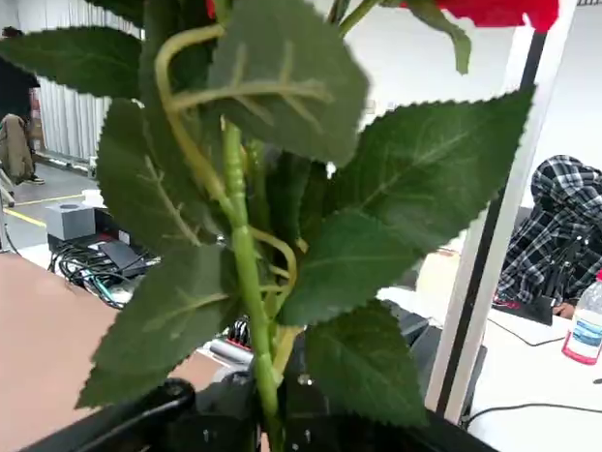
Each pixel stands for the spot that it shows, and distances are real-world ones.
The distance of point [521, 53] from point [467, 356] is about 30.1 centimeters.
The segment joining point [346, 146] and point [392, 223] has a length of 2.1 centimeters.
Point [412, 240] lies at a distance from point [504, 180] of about 2.0 centimeters.
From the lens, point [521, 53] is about 31.9 centimeters away.
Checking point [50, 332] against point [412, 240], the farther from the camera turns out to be point [50, 332].
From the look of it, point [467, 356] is 40.0 centimeters from the camera.
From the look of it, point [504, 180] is 6.8 centimeters from the camera.
